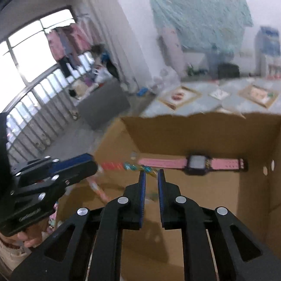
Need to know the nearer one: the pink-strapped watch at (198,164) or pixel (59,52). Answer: The pink-strapped watch at (198,164) is closest.
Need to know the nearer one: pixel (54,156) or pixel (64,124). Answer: Pixel (54,156) is closest.
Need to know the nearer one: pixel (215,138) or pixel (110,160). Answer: Pixel (215,138) is closest.
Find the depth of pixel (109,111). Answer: Close to 1.46 m.
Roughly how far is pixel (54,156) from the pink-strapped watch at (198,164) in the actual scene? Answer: About 1.91 m, straight-line.
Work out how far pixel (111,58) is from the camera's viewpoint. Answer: 1.44 m.
